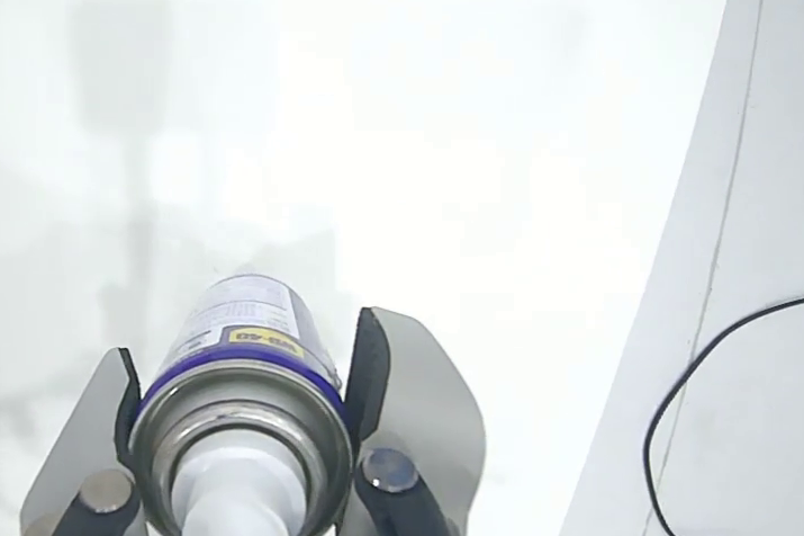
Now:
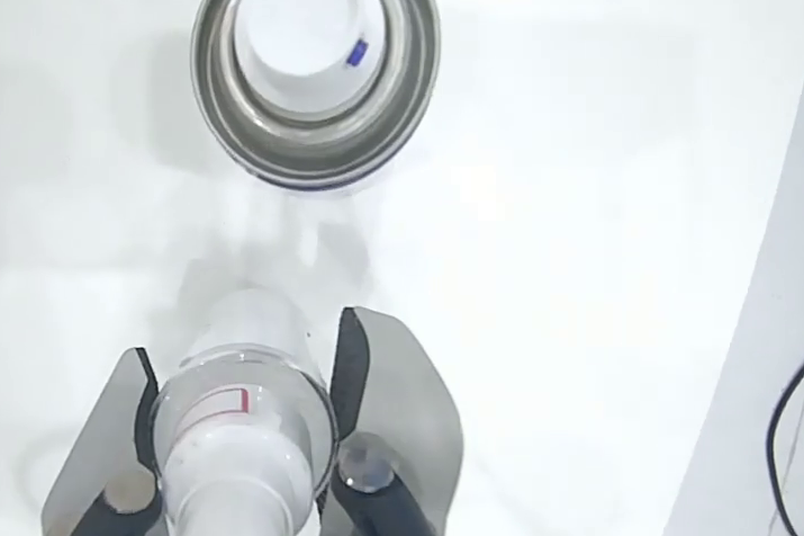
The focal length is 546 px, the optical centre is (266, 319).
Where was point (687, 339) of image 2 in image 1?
[538, 491]
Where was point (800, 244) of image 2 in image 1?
[676, 280]
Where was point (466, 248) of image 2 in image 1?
hidden
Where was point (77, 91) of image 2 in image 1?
[19, 286]
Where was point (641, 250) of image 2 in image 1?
[503, 427]
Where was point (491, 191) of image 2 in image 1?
hidden
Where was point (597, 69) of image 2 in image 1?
[472, 289]
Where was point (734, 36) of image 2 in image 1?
[583, 265]
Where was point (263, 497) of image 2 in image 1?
moved
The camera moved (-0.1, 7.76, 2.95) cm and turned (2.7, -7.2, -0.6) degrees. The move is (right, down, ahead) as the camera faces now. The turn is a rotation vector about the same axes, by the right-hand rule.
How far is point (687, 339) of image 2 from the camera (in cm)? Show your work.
Same point in image 1: (538, 491)
Lens distortion: too large to triangulate
Estimated depth ≈ 17.7 cm
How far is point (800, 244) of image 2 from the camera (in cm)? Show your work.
Same point in image 1: (676, 280)
Lens distortion: too large to triangulate
Estimated depth ≈ 62.5 cm
